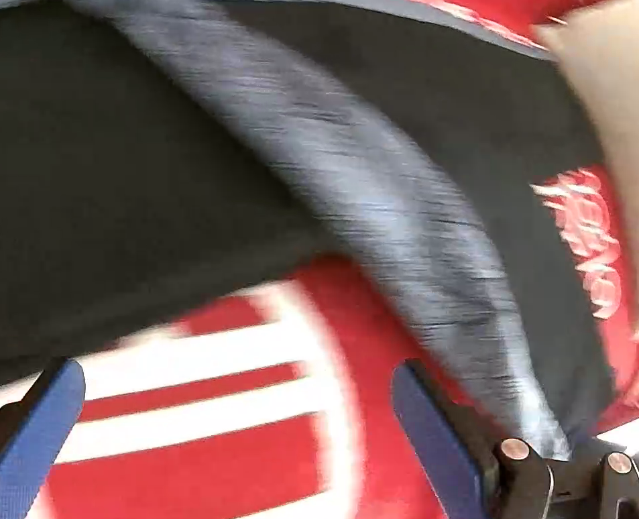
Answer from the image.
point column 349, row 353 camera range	19.6 cm
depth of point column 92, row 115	15.0 cm
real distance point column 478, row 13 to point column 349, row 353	32.2 cm
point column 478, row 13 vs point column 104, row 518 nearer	point column 104, row 518
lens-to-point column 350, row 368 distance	19.5 cm
